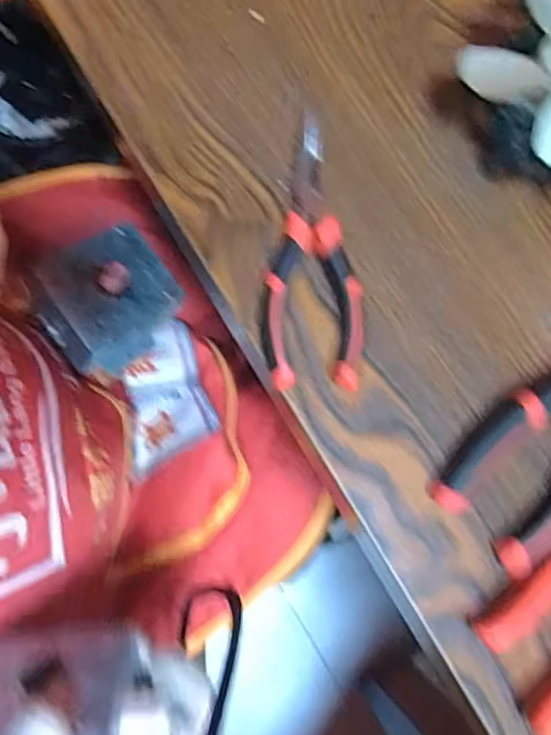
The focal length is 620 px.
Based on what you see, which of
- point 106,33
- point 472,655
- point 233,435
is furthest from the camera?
point 233,435

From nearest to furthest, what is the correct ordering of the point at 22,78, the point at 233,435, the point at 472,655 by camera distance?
the point at 472,655, the point at 233,435, the point at 22,78

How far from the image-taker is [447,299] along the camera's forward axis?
1.147 ft

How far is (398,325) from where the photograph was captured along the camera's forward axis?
345 mm

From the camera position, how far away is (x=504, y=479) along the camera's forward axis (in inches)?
12.96

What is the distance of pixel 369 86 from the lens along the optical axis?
1.202 feet

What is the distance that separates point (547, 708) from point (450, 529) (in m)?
0.083

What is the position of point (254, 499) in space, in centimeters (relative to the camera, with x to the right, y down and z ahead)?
(-1.8, 10.6, 53.2)

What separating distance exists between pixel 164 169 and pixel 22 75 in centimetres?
77.7

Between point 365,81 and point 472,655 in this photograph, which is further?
point 365,81

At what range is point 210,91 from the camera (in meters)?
0.358

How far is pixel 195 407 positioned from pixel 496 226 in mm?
283

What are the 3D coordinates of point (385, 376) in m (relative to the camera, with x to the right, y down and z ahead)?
(0.059, 0.003, 0.340)

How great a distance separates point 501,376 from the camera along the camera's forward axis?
345mm

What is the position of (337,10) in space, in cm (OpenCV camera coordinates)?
(3.9, -22.7, 37.1)

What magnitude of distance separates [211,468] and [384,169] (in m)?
0.271

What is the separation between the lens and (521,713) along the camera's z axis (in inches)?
12.59

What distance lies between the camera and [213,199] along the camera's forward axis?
0.349 m

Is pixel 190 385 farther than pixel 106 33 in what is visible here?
Yes

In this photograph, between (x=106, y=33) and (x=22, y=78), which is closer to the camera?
(x=106, y=33)

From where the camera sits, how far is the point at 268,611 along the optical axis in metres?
0.985

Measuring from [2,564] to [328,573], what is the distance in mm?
786

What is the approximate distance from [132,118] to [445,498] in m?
0.273
